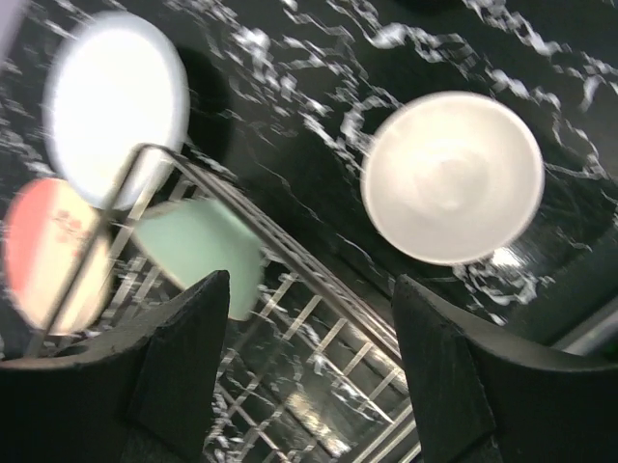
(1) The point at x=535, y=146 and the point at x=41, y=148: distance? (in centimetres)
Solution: Roughly 59.0 cm in a straight line.
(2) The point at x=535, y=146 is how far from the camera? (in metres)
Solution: Its depth is about 0.238 m.
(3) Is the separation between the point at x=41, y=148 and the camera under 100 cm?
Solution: yes
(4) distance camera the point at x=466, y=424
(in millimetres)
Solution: It's about 78 mm away.
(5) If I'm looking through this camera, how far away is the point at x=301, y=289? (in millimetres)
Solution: Maybe 368 mm.
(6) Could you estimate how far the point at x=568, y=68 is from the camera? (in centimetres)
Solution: That's 27.6 cm.
